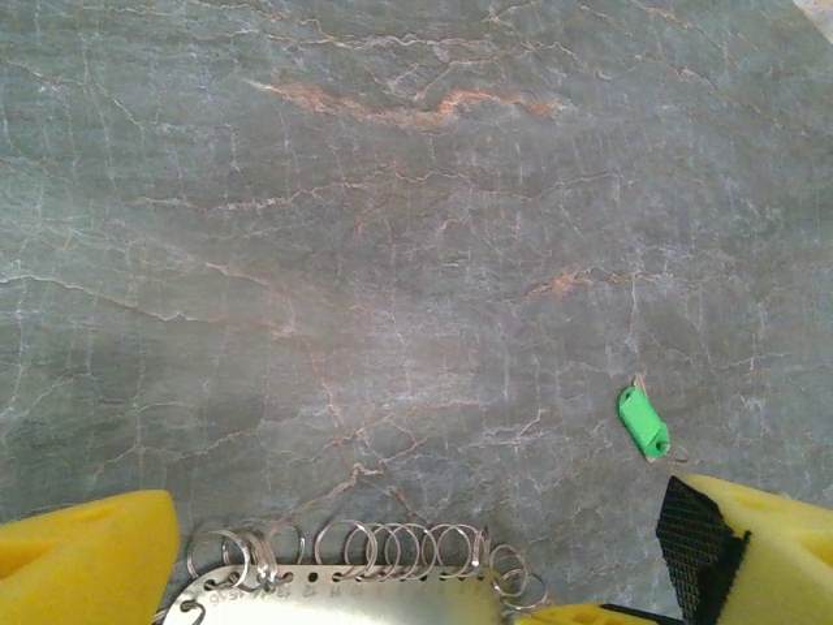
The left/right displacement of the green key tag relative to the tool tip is 13.9 centimeters right.
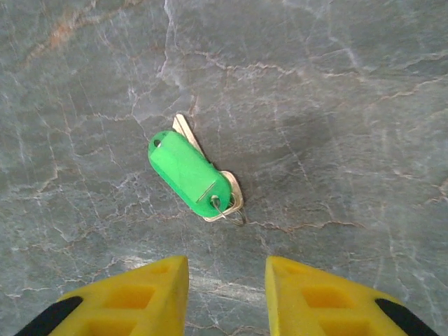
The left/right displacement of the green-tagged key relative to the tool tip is 2.2 centimeters left.
